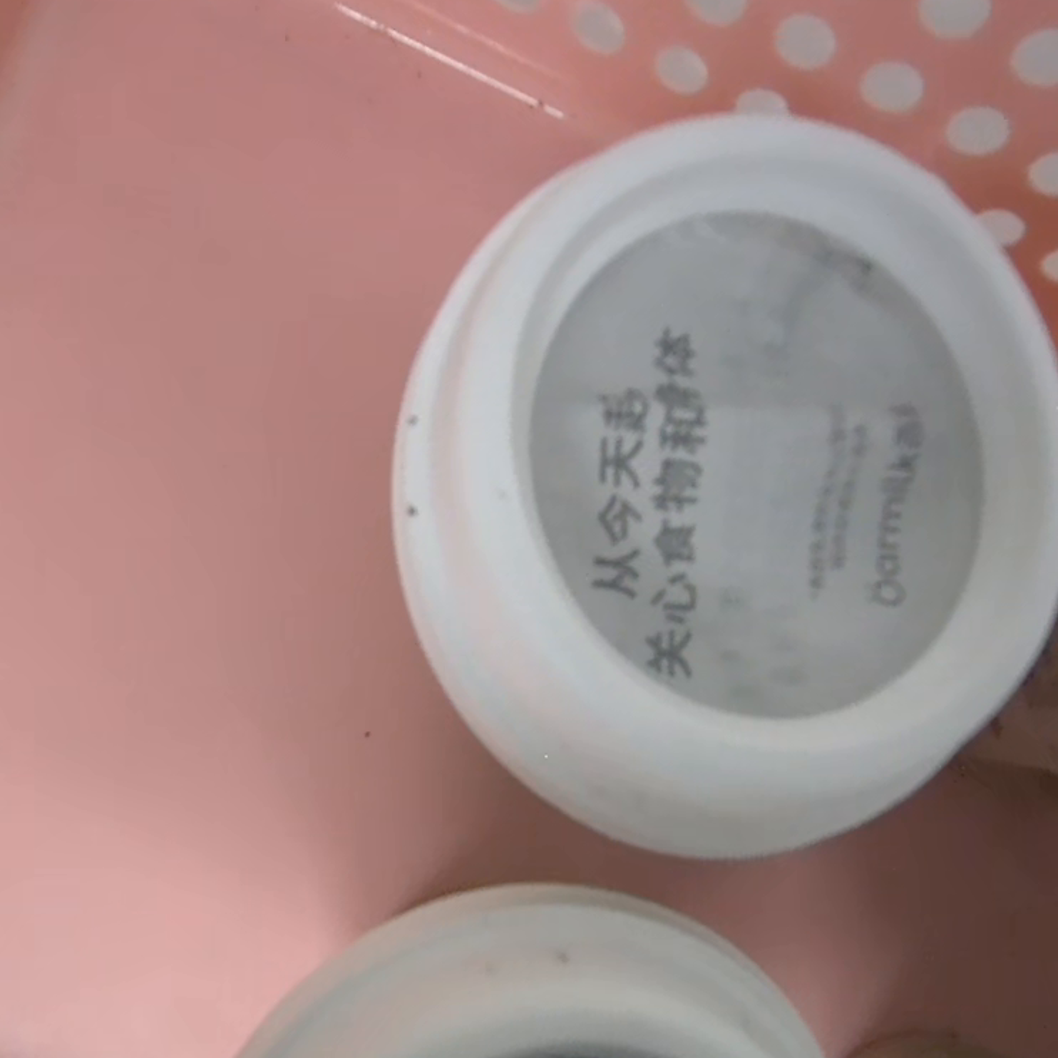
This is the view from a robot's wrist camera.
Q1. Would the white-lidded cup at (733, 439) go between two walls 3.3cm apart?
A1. no

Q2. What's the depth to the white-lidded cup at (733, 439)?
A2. 9.8cm

